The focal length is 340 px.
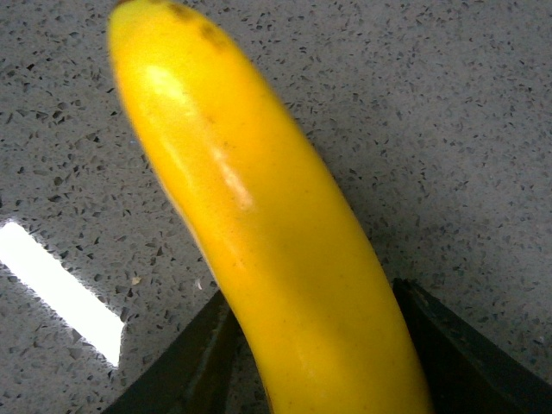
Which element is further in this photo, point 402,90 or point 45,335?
point 402,90

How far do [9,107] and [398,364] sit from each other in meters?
0.12

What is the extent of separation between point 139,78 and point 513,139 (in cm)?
12.7

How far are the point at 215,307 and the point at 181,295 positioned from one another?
0.058ft

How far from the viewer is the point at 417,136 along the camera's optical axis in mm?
118

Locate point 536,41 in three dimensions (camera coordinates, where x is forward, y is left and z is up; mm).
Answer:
(133, -102, 66)

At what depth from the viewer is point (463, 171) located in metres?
0.12

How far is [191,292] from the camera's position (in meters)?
0.10

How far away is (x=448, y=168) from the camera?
118mm

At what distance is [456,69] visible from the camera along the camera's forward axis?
12.6 centimetres

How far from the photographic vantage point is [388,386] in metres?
0.07

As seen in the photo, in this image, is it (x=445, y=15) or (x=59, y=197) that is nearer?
(x=59, y=197)

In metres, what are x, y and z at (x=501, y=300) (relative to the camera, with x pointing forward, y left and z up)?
(0.112, -0.074, -0.029)

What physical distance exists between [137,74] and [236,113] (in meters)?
0.02

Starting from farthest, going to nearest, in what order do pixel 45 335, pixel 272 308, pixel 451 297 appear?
pixel 451 297 → pixel 45 335 → pixel 272 308

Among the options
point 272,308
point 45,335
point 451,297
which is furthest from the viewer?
point 451,297

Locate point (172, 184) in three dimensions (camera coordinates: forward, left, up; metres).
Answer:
(0.072, 0.022, 0.006)

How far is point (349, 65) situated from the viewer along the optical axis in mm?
119

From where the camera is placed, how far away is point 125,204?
99 mm

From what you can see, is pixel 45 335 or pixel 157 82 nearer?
pixel 157 82

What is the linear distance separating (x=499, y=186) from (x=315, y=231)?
0.290ft

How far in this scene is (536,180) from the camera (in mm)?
122

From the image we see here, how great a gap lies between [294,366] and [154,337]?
45mm
